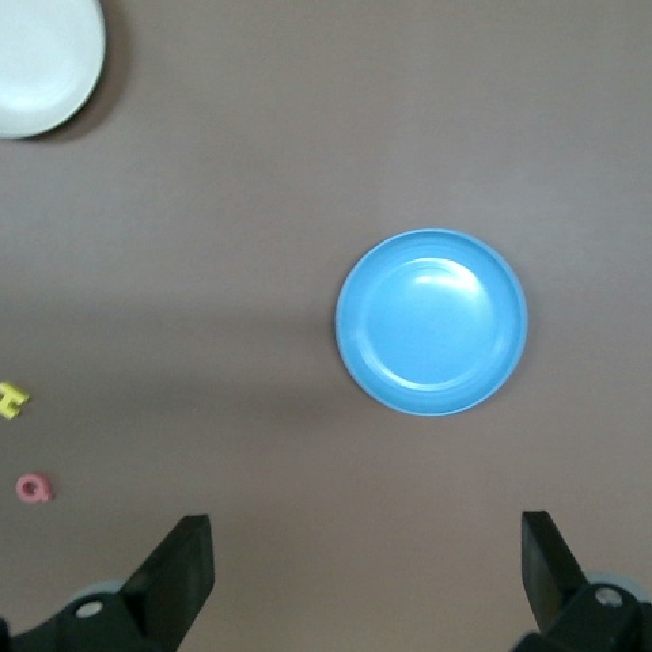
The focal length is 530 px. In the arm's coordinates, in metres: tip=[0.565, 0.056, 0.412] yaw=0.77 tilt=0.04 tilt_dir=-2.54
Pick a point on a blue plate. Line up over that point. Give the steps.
Blue plate: at (432, 311)
Spot straight below the gripper: (404, 342)
Gap right in the picture: about 0.031 m
Gap up in the picture: about 0.033 m
Picture right, in the arm's axes = (cos(yaw), sin(yaw)) = (cos(0.77), sin(0.77)) = (0.718, 0.696)
Picture up, in the arm's axes = (-sin(yaw), cos(yaw)) = (-0.696, 0.718)
Move = gap right * picture right + gap up * picture up = 0.031 * (0.718, 0.696) + 0.033 * (-0.696, 0.718) = (-0.001, 0.045) m
Goal = tip + move = (0.565, 0.056) + (-0.001, 0.045) = (0.564, 0.101) m
Distance to move = sqrt((-0.001)^2 + 0.045^2) = 0.045 m
Lined up to begin with (within 0.02 m)? 0.045 >= 0.02, so no
